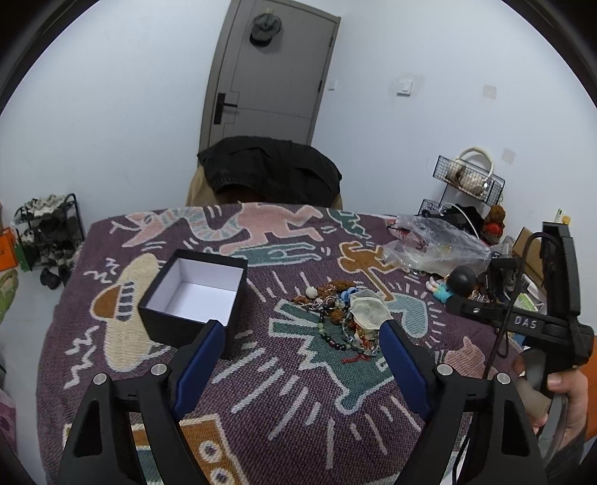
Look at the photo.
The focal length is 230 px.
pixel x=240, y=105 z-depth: 1.329 m
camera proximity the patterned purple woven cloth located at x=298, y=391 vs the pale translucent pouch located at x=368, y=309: The patterned purple woven cloth
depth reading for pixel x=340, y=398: 0.217 m
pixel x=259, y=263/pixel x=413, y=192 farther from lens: Pixel x=413, y=192
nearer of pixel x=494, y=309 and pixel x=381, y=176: Pixel x=494, y=309
